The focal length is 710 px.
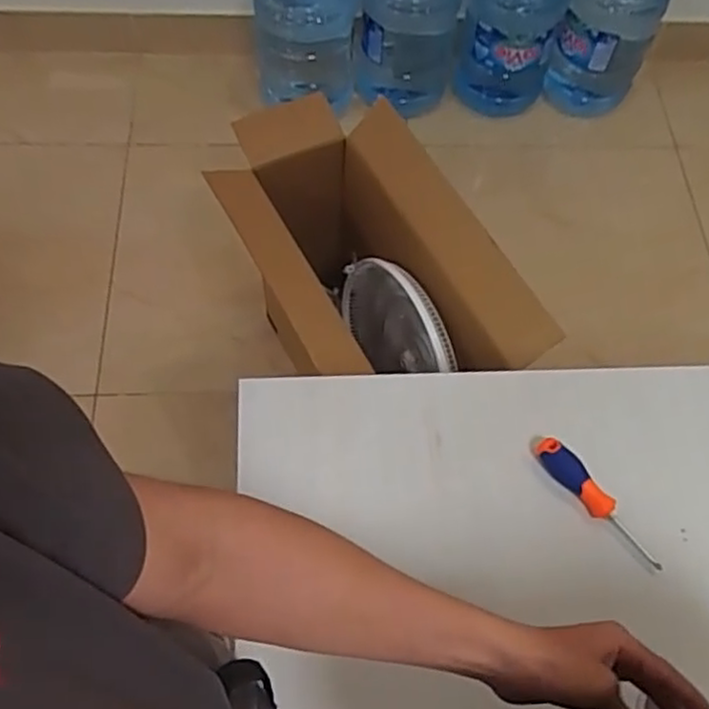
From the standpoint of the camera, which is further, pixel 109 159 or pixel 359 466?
pixel 109 159

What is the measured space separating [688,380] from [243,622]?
25.37 inches

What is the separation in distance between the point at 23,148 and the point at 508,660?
188.0cm

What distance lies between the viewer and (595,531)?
76.1 cm

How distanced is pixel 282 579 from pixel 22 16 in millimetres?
2071

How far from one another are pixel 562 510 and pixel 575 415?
0.122 m

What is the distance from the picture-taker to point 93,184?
1905 mm

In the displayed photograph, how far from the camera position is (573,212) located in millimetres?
2024

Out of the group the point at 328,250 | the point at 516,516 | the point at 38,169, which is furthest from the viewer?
the point at 38,169

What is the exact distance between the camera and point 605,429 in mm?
827

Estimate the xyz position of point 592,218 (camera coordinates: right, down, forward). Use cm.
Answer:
(66.1, -36.6, 200.6)

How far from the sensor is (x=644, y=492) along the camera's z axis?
795mm

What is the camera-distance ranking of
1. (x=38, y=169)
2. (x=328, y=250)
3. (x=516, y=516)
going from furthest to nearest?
(x=38, y=169)
(x=328, y=250)
(x=516, y=516)

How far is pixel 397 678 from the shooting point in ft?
2.465

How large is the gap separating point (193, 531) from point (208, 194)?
1.607 metres

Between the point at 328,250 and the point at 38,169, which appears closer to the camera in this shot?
the point at 328,250

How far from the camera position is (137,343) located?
1.775 metres

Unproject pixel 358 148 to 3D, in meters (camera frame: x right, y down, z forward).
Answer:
(0.008, -0.373, 1.349)

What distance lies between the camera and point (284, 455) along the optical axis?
0.788 meters

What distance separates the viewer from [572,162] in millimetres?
2022

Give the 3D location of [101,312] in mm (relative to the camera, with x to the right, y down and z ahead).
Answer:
(-637, -97, 1802)

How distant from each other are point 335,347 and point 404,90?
1120 mm

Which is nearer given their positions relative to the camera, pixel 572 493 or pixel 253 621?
pixel 253 621
